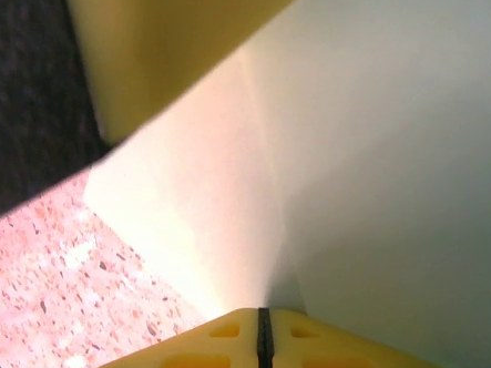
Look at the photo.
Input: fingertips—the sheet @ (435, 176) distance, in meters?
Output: 0.050
